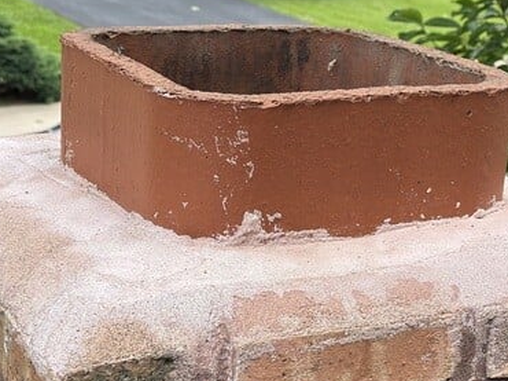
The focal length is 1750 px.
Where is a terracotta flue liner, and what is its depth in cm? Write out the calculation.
Position in the image: (280, 129)
Edge pixels: (62, 113), (507, 142)
Apparent size = √((507 − 62)² + (142 − 113)²) = 446 px
Actual size ≈ 40.1 cm
Depth = focal length × actual size / apparent size = 1750 × 40.1 / 446 = 157.3 cm
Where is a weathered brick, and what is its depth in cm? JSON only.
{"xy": [341, 370], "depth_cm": 147.0}
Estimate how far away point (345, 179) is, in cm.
154.7
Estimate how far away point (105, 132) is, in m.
1.648
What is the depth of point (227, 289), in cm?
145.9
